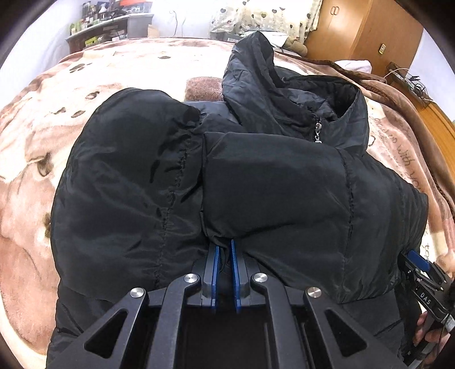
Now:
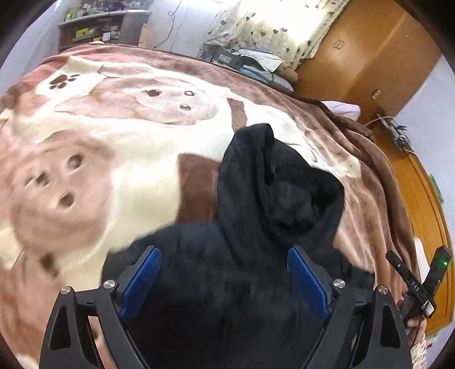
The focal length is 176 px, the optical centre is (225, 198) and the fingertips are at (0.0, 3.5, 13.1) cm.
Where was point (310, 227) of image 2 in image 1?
[333, 120]
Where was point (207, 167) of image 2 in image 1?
[213, 80]
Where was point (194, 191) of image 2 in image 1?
[201, 91]
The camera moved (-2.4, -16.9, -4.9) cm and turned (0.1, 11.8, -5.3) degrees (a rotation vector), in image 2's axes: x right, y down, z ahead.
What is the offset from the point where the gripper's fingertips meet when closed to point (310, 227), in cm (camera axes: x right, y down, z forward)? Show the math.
In image 1: (333, 120)
Lens distortion: too large to triangulate
Depth by eye ≈ 30.5 cm
Right of the camera ≈ 16.1 cm
Down from the camera ≈ 5.5 cm
From the fingertips = (right, down, depth) − fingertips = (16.1, 5.5, 30.5) − (0.0, 3.5, 13.1) = (16.1, 2.0, 17.4) cm
Would closing now pinch that exact spot? no
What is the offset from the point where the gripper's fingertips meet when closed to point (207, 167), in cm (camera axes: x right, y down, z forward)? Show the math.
In image 1: (213, 80)
Lens distortion: too large to triangulate
Depth by eye ≈ 32.2 cm
Right of the camera = (x − centre x) × depth / focal length = (207 − 225) × 32.2 / 176 = -3.3 cm
Down from the camera = (y − centre y) × depth / focal length = (167 − 198) × 32.2 / 176 = -5.7 cm
From the fingertips = (right, down, depth) − fingertips = (-3.3, -5.7, 32.2) − (0.0, 3.5, 13.1) = (-3.3, -9.2, 19.1) cm
Would closing now pinch that exact spot? no
